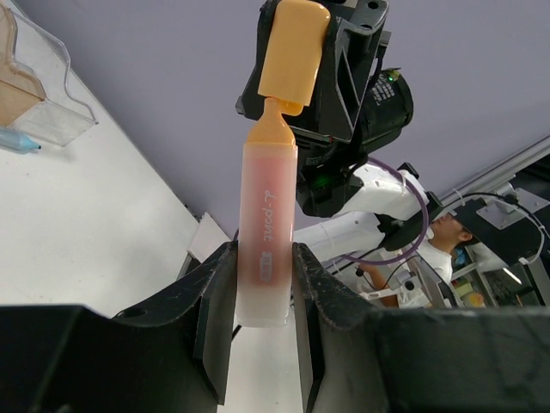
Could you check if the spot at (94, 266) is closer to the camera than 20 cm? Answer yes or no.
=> No.
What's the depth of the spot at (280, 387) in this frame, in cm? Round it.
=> 65 cm.
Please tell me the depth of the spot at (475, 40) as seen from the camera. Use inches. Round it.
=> 25 in.
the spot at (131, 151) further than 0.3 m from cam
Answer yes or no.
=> Yes.
